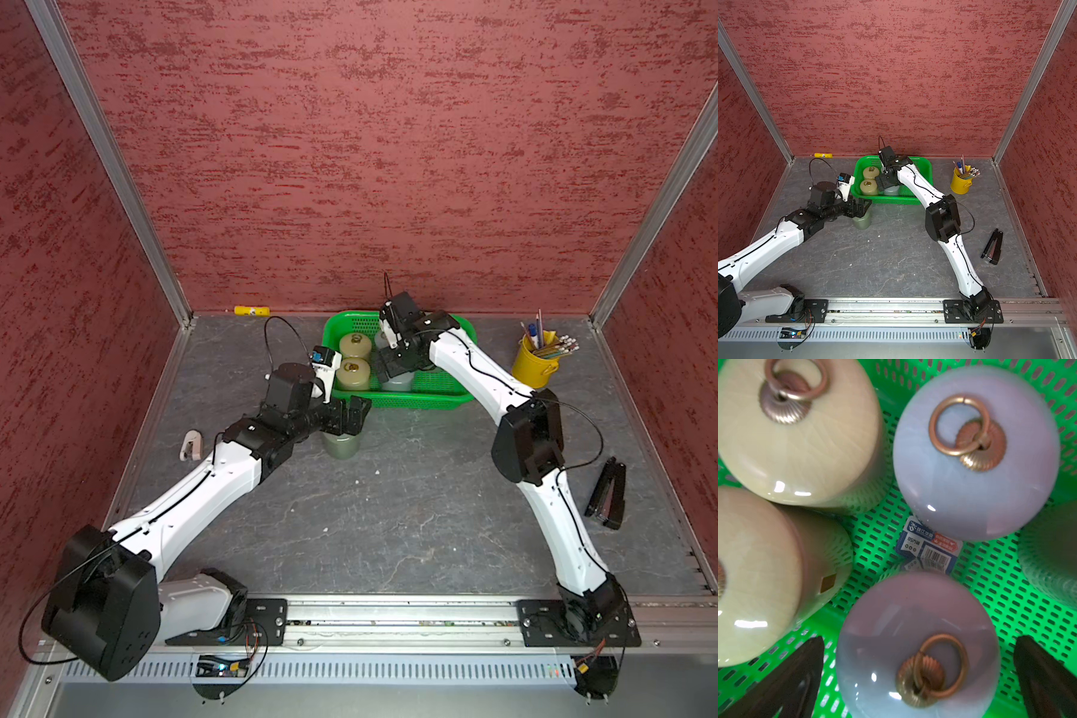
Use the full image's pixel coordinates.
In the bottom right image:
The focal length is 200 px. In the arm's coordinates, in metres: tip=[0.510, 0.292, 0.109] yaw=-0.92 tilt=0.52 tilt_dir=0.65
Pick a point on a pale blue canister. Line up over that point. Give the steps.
Pale blue canister: pixel (897, 607)
Spot straight below the gripper: (916, 649)
Error right in the picture ≈ -0.008 m
Error up in the picture ≈ 0.020 m
Picture right, in the arm's axes = (cos(yaw), sin(yaw)) = (cos(-0.92), sin(-0.92)) = (0.606, -0.796)
Picture up, in the arm's axes = (-sin(yaw), cos(yaw)) = (0.796, 0.606)
Move = error right × picture right + error up × picture up = -0.008 × (0.606, -0.796) + 0.020 × (0.796, 0.606) = (0.011, 0.018) m
Target = tip + move = (0.510, 0.292) + (0.011, 0.018) = (0.521, 0.310) m
Distance to move = √(0.011² + 0.018²) = 0.021 m
Lined up before moving (within 0.02 m)? 0.021 ≥ 0.02, so no
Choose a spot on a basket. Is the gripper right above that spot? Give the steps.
Basket: pixel (1036, 607)
Spot straight below the gripper: (916, 649)
Error right in the picture ≈ 0.110 m
Error up in the picture ≈ -0.004 m
Picture right, in the arm's axes = (cos(yaw), sin(yaw)) = (cos(-0.92), sin(-0.92)) = (0.606, -0.796)
Picture up, in the arm's axes = (-sin(yaw), cos(yaw)) = (0.796, 0.606)
Move = error right × picture right + error up × picture up = 0.110 × (0.606, -0.796) + (-0.004) × (0.796, 0.606) = (0.063, -0.090) m
Target = tip + move = (0.510, 0.292) + (0.063, -0.090) = (0.573, 0.202) m
Distance to move = √(0.063² + (-0.090)²) = 0.110 m
Lined up (within 0.02 m)? 0.110 ≥ 0.02, so no
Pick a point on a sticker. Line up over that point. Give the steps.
Sticker: pixel (927, 545)
Spot straight below the gripper: (916, 649)
Error right in the picture ≈ 0.009 m
Error up in the picture ≈ 0.047 m
Picture right, in the arm's axes = (cos(yaw), sin(yaw)) = (cos(-0.92), sin(-0.92)) = (0.606, -0.796)
Picture up, in the arm's axes = (-sin(yaw), cos(yaw)) = (0.796, 0.606)
Move = error right × picture right + error up × picture up = 0.009 × (0.606, -0.796) + 0.047 × (0.796, 0.606) = (0.043, 0.021) m
Target = tip + move = (0.510, 0.292) + (0.043, 0.021) = (0.553, 0.313) m
Distance to move = √(0.043² + 0.021²) = 0.048 m
Lined up before moving (within 0.02 m)? 0.048 ≥ 0.02, so no
